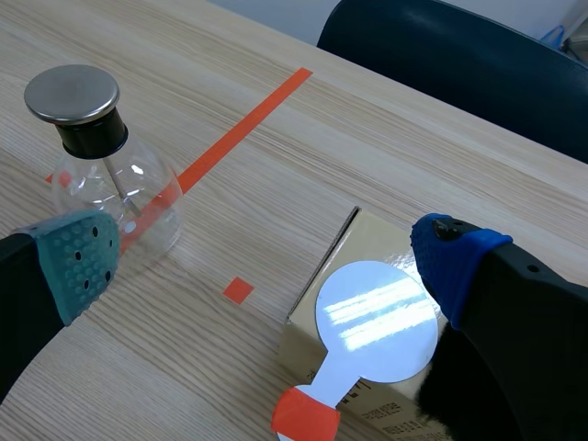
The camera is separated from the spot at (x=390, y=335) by 0.203 meters.
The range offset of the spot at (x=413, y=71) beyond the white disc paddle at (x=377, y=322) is 0.334 meters.
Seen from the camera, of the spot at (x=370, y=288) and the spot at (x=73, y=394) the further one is the spot at (x=73, y=394).
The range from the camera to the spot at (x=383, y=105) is 0.478 meters.
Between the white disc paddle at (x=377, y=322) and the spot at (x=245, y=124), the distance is 0.299 meters.
